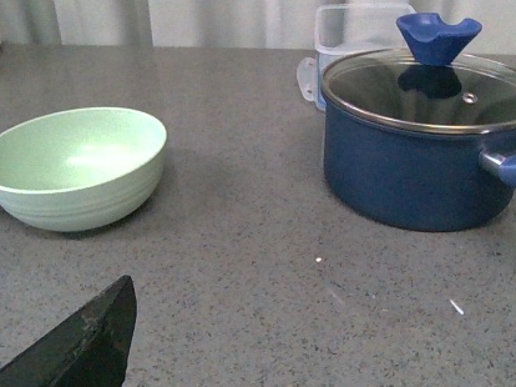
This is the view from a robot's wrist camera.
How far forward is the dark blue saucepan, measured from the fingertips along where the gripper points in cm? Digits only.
22.0

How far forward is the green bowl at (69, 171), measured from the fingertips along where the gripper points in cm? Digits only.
29.1

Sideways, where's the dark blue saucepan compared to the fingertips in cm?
right 8.4

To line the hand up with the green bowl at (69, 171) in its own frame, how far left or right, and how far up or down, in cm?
left 19.7, down 13.6

